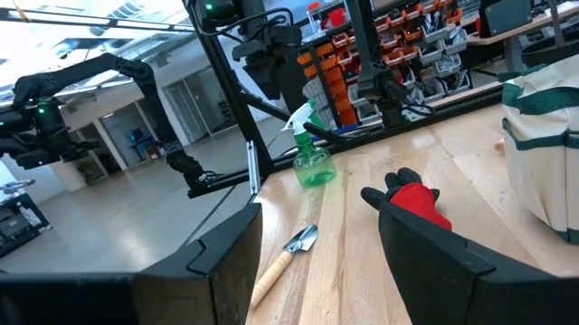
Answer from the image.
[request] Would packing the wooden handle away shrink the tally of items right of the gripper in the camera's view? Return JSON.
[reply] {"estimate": "no"}
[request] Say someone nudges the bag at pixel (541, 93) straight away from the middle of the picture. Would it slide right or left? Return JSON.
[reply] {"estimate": "right"}
